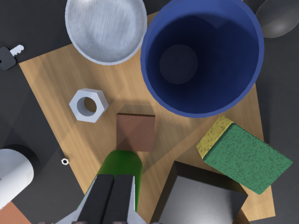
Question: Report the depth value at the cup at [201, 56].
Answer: Roughly 175 millimetres

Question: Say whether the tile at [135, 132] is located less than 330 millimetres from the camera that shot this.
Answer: Yes

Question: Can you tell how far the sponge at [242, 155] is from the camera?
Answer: Roughly 183 millimetres

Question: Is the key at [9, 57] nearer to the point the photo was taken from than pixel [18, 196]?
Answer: Yes

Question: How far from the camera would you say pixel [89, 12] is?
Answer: Roughly 181 millimetres

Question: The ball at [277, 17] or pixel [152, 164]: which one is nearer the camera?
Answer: The ball at [277, 17]

